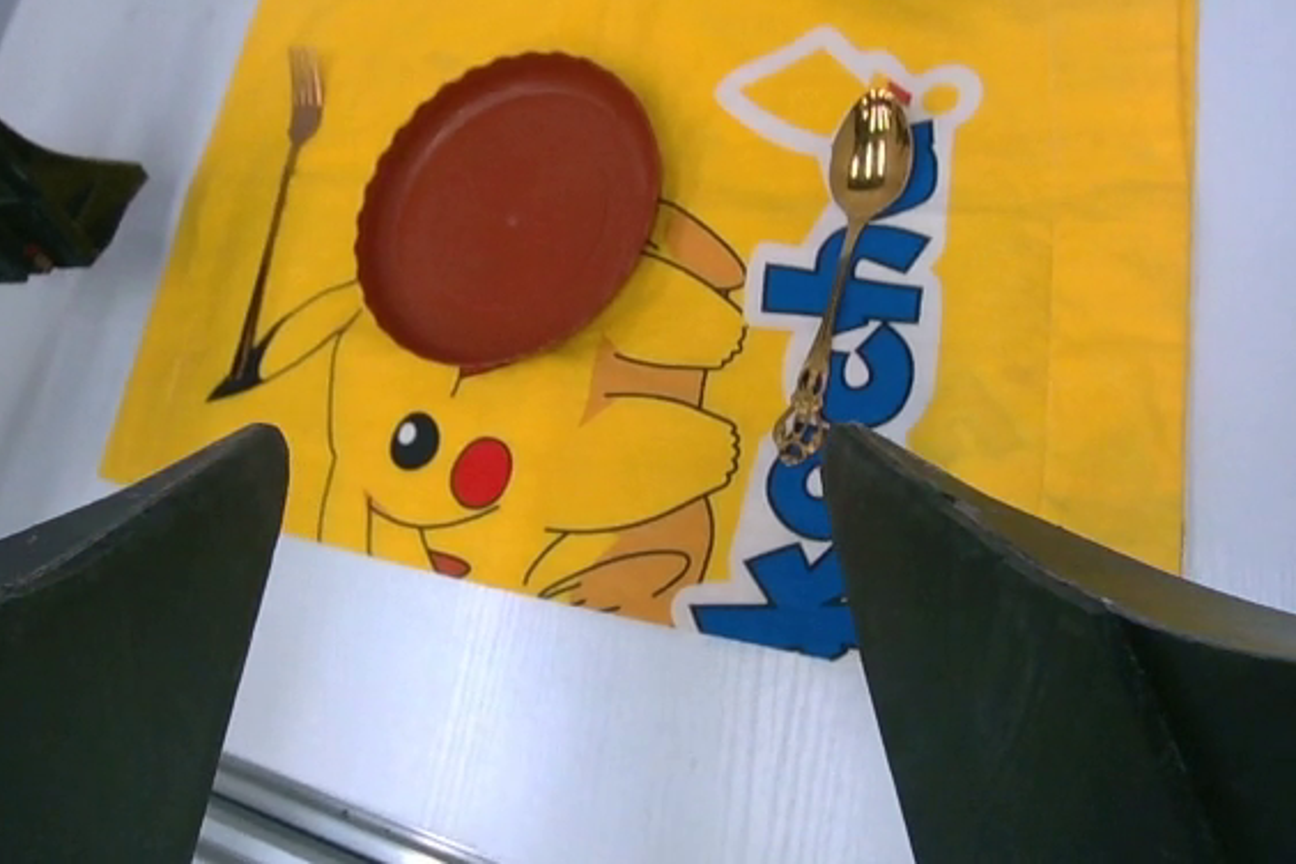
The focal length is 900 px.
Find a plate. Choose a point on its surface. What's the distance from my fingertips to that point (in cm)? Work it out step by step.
Where the fingertips would meet: at (551, 442), depth ≈ 14.9 cm
Plate: at (508, 210), depth ≈ 47.2 cm
Forward = object depth − fingertip depth = 47.2 − 14.9 = 32.3 cm
Right of the fingertips ≈ -3.0 cm
Down from the fingertips ≈ -7.8 cm
Total distance = √(forward² + right² + down²) = √(32.3² + (-3.0)² + (-7.8)²) = 33.4 cm
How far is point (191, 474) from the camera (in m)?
0.12
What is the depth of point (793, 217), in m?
0.41
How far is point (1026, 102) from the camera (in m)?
0.38
